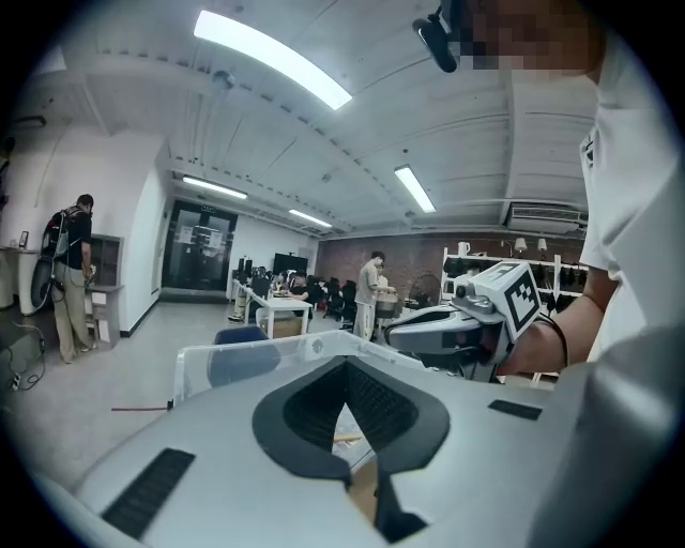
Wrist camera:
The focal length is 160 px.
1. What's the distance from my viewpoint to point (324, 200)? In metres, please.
approx. 3.56 m
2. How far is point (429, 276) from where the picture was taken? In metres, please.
approx. 3.38 m
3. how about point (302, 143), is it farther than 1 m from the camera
yes
